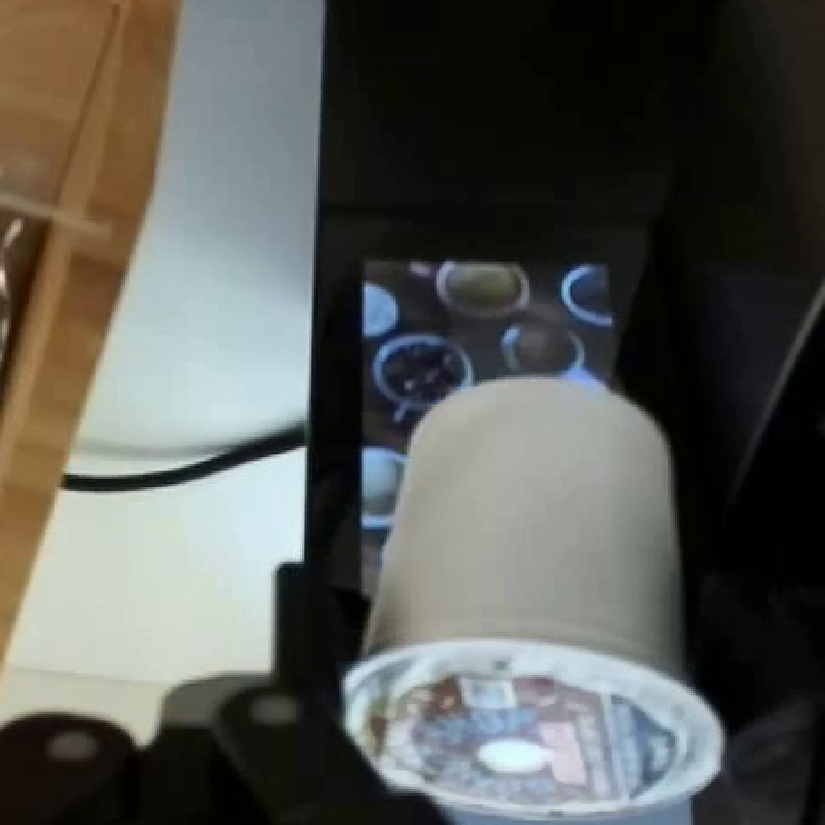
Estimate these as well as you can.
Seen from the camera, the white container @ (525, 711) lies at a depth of 15.9 cm.
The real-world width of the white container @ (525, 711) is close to 3.9 cm.
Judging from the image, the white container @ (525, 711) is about 5.8 cm long.
